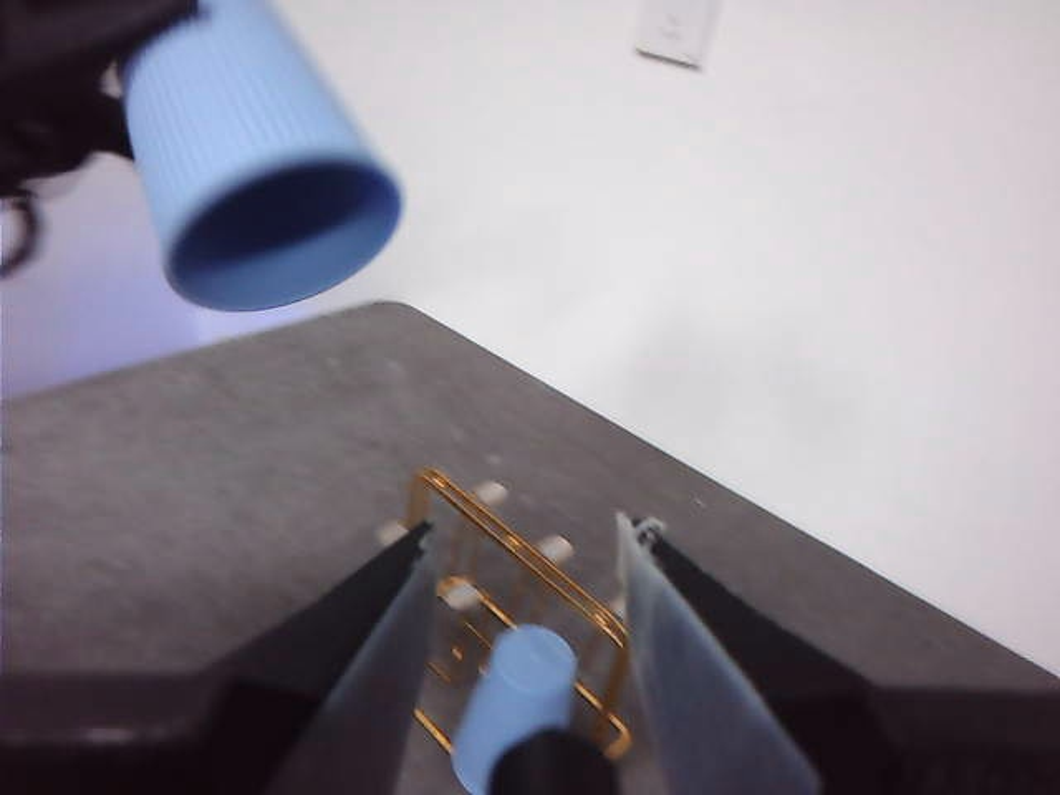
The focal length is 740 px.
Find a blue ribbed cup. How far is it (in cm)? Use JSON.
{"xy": [274, 202], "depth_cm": 26.1}
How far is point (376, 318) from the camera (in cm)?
116.7
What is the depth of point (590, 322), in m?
1.017
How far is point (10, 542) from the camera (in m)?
0.680
